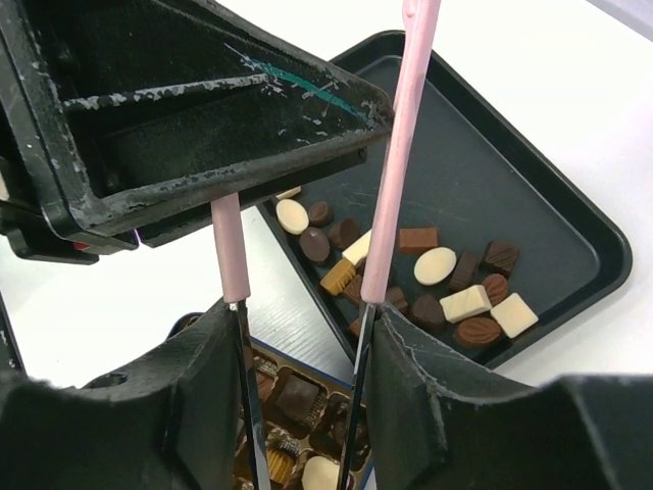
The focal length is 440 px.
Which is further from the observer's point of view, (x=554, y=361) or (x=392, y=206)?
(x=554, y=361)

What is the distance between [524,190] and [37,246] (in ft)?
1.34

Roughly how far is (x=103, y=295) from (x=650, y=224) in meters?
0.51

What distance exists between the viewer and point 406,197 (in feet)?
1.40

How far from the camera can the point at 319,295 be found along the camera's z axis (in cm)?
37.8

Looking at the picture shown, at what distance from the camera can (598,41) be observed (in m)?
0.47

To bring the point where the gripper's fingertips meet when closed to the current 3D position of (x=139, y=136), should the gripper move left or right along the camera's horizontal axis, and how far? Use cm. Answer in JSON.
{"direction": "left", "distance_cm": 3.5}

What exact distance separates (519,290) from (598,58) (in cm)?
26.8

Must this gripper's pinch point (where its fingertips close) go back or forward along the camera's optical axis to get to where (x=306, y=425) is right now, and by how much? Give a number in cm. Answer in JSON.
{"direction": "forward", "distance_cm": 18.8}

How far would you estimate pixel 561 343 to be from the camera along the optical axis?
35.9cm

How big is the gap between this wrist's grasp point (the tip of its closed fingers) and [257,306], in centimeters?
26.6

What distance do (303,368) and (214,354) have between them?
0.802 ft

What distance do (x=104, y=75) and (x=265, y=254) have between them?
330mm

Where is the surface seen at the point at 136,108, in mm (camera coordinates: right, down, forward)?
(-42, -30, 95)

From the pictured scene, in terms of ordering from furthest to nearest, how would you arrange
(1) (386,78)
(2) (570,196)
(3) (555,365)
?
(1) (386,78), (2) (570,196), (3) (555,365)

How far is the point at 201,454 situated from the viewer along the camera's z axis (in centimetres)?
7.1

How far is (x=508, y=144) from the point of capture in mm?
419

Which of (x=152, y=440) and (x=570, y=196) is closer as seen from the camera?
(x=152, y=440)

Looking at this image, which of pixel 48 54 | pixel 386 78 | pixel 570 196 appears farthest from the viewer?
pixel 386 78

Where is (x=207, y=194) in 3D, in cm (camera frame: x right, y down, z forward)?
(-2.8, -1.2, 10.1)

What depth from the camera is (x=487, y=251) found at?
1.250 ft

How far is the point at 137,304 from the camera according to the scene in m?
0.42

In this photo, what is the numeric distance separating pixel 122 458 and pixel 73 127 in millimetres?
67

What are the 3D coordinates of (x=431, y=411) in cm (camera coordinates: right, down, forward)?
(1.3, 2.1, 5.5)

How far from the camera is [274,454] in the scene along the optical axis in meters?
0.33

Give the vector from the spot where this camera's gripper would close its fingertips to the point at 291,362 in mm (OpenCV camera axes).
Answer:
(-19, 71, 180)

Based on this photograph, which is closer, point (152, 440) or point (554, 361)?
point (152, 440)
